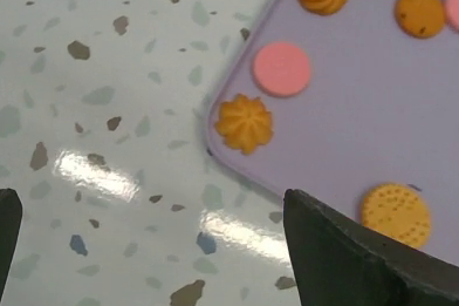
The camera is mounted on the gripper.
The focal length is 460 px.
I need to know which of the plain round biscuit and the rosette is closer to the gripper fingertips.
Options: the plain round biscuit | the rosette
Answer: the rosette
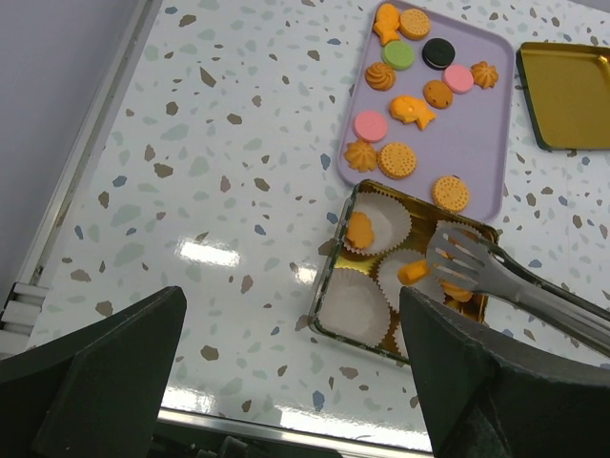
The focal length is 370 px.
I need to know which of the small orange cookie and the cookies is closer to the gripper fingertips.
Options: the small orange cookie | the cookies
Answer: the small orange cookie
